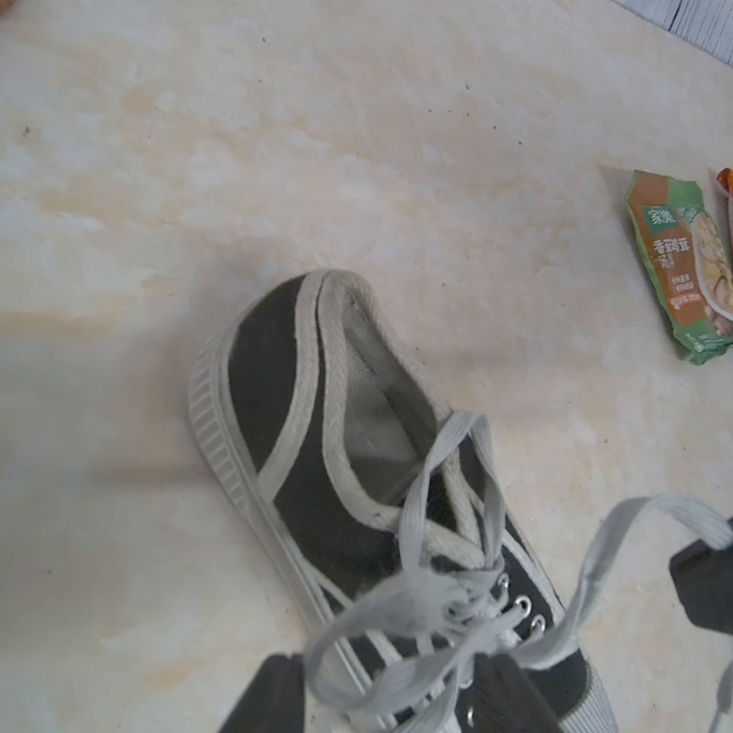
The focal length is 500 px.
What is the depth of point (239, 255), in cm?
23.2
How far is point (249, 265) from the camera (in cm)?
23.3
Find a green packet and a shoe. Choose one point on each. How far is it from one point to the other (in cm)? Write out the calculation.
Green packet: pixel (675, 230), depth ≈ 39.7 cm
Shoe: pixel (339, 434), depth ≈ 15.4 cm
Difference across the image ≈ 27.7 cm
Depth difference = 39.7 - 15.4 = 24.3 cm
Straight-line distance = √(difference across the image² + depth difference²) = √(27.7² + 24.3²) = 36.8 cm
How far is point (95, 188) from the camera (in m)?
0.21
